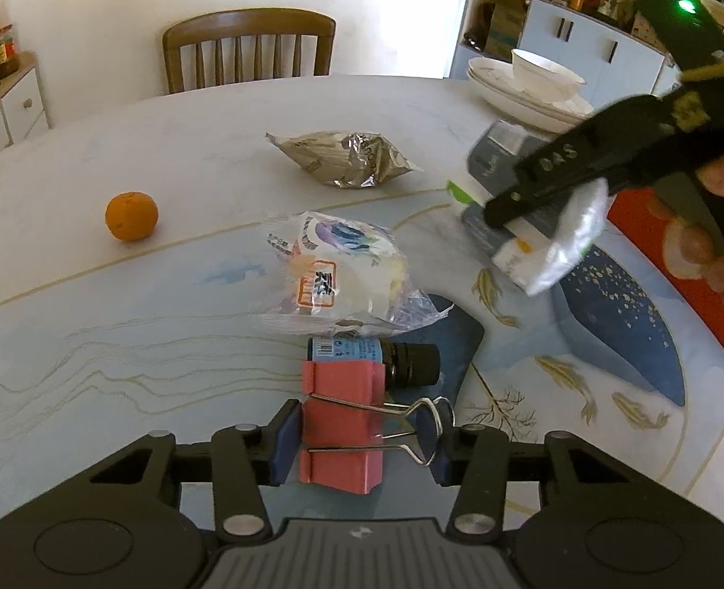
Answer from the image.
From where the picture was taken, the spot at pixel (132, 319) is about 19.4 cm away.
The camera sees the spot at pixel (112, 368) at a depth of 17.2 cm.
The spot at pixel (508, 20) sits 206.9 cm from the camera.
The spot at pixel (637, 59) lies at roughly 139.8 cm from the camera.
The photo places the spot at pixel (640, 109) at a depth of 11.7 cm.
The distance between the lens and the spot at pixel (601, 316) is 24.2 cm.
